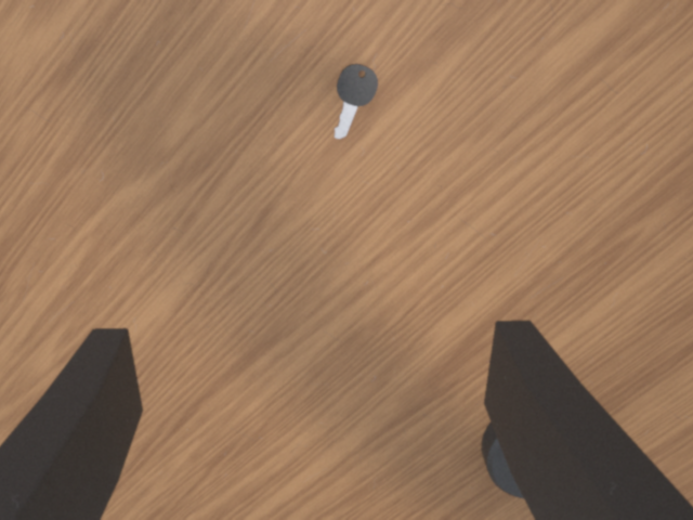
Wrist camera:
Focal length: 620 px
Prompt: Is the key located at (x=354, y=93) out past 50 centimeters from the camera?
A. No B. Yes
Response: A

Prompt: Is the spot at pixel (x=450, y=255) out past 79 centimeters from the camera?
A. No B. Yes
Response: A

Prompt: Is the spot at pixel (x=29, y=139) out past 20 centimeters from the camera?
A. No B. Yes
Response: B

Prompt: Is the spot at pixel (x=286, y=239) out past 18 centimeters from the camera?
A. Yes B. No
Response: A

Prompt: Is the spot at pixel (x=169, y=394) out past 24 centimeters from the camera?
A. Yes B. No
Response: A

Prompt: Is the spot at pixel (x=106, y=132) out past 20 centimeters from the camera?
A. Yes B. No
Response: A

